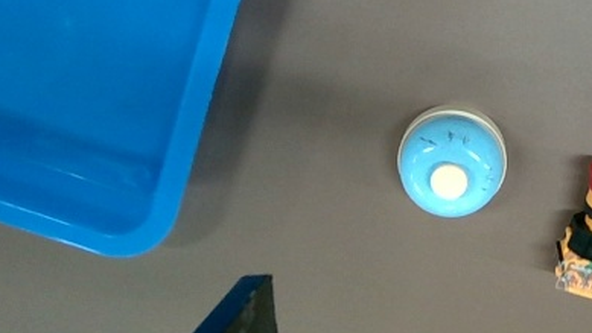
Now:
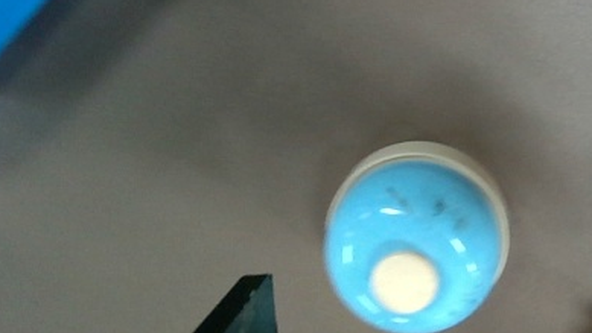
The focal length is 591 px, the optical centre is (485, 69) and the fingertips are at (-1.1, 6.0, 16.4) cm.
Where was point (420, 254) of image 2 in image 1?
[450, 164]
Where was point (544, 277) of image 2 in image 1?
[536, 155]
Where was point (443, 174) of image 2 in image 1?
[447, 118]
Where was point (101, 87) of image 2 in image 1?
[244, 159]
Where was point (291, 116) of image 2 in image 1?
[354, 125]
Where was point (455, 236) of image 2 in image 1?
[465, 147]
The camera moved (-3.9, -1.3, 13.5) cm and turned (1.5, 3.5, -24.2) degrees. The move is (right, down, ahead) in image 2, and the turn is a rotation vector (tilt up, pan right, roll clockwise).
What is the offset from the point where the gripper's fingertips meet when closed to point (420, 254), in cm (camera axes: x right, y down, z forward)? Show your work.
Same point in image 1: (450, 164)
Lens distortion: small
Without the rotation = (450, 164) rotated by (-1.5, -3.5, 24.2) degrees = (375, 150)
Disparity in y = 150 - 254 = -104 px
Pixels from centre = 150 - 69 = 81 px
Depth = (focal length * move down - pixels from centre * move ahead) / disparity = (591 * (-1.3) - 81 * 13.5) / (-104) = (-768.3 - 1093.5) / (-104) = -1861.8 / (-104) = 17.9 cm
Right of the camera = (x - centre x) * depth / focal length = (420 - 485) * 17.9 / 591 = -2.0 cm
Down from the camera = (y - centre y) * depth / focal length = (254 - 69) * 17.9 / 591 = 5.6 cm
Offset = (right, down, depth) - fingertips = (-2.0, 5.6, 17.9) - (-1.1, 6.0, 16.4) = (-0.9, -0.4, 1.5) cm
If I closed now, would that point be between the fingertips? no
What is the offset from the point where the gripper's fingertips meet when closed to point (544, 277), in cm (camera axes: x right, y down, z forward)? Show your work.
Same point in image 1: (536, 155)
Lens distortion: small
Without the rotation = (536, 155) rotated by (-1.5, -3.5, 24.2) degrees = (458, 176)
Disparity in y = 176 - 277 = -101 px
Pixels from centre = 176 - 69 = 107 px
Depth = (focal length * move down - pixels from centre * move ahead) / disparity = (591 * (-1.3) - 107 * 13.5) / (-101) = (-768.3 - 1444.5) / (-101) = -2212.8 / (-101) = 21.9 cm
Right of the camera = (x - centre x) * depth / focal length = (544 - 485) * 21.9 / 591 = 2.2 cm
Down from the camera = (y - centre y) * depth / focal length = (277 - 69) * 21.9 / 591 = 7.7 cm
Offset = (right, down, depth) - fingertips = (2.2, 7.7, 21.9) - (-1.1, 6.0, 16.4) = (3.3, 1.7, 5.5) cm
If I closed now, would that point be between the fingertips? no
